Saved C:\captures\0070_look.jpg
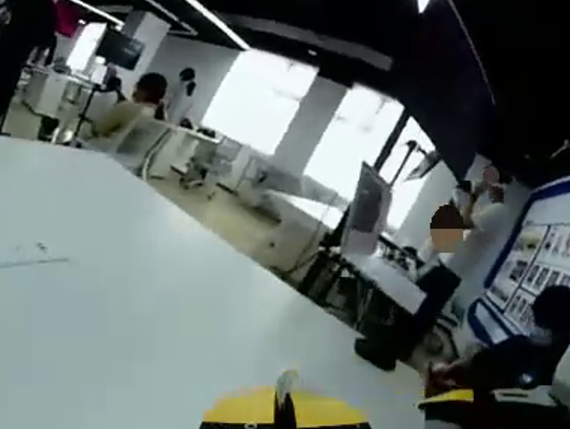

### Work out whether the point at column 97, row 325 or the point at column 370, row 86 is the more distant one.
Looks like the point at column 370, row 86.

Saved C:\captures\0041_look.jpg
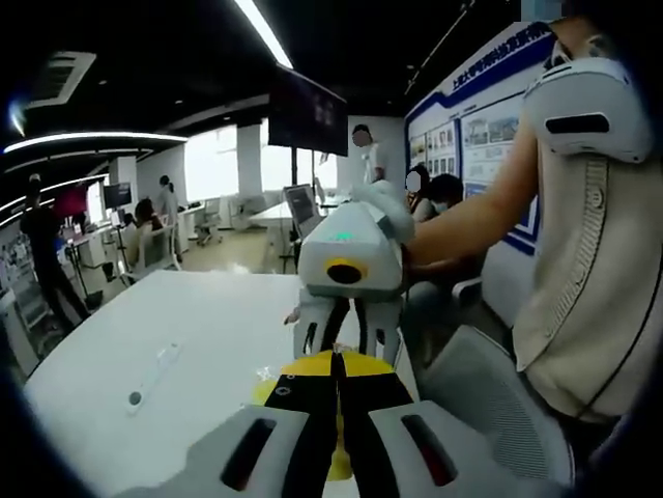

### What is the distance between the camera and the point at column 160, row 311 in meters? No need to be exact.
Maybe 0.6 m.

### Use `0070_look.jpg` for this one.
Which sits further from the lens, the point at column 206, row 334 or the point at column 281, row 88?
The point at column 281, row 88 lies farther out.

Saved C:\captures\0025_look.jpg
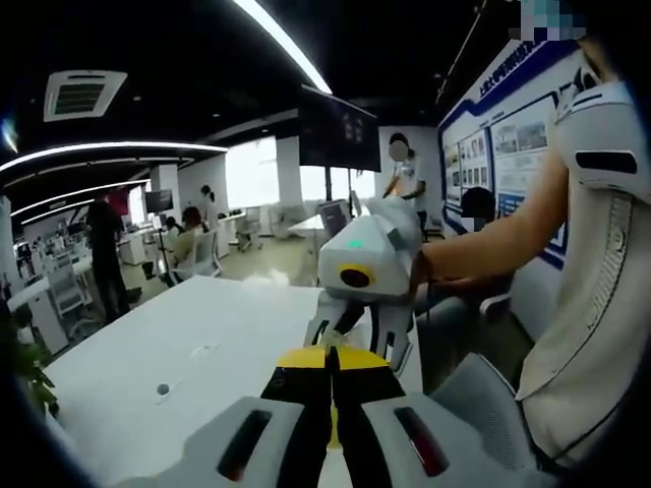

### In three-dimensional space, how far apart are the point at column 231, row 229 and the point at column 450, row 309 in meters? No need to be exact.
Around 4.6 m.

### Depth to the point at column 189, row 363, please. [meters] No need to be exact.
Its depth is about 0.4 m.

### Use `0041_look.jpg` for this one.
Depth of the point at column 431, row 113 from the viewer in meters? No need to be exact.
About 2.5 m.

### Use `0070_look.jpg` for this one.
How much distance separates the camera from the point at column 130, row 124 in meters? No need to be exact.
It's 1.6 m away.

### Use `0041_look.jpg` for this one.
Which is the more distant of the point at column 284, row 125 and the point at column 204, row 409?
the point at column 284, row 125

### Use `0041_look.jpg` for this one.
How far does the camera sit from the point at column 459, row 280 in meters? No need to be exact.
Approximately 1.1 m.

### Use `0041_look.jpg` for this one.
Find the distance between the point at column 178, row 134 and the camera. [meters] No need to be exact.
3.7 m from the camera.

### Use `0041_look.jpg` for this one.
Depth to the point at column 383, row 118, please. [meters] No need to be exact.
The point at column 383, row 118 sits about 4.0 m away.

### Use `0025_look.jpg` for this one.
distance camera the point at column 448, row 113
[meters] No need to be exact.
2.8 m, roughly.

